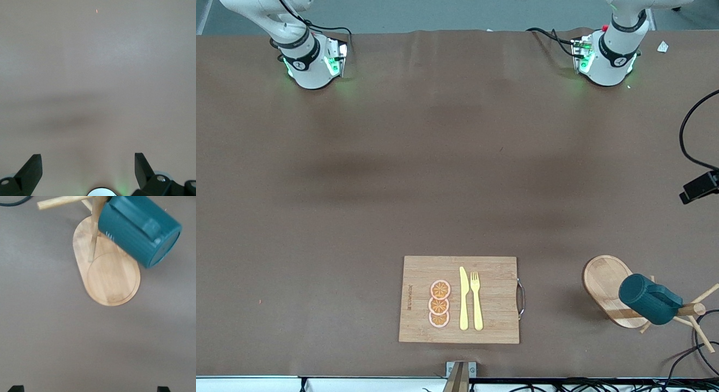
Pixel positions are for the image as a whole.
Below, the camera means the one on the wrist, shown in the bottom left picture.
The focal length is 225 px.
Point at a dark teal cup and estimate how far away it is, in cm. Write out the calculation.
Location: (140, 225)
Edges: (121, 247), (155, 204)
Span in the image = √((155 - 121)² + (247 - 204)²) = 55 px
True span ≈ 7.1 cm
Depth = focal length · true span / span in the image = 225 · 7.1 / 55 = 29.0 cm
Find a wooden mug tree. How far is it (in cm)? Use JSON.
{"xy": [109, 274], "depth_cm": 53.9}
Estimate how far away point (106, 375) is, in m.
0.580
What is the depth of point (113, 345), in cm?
57.2
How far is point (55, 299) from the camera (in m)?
0.545
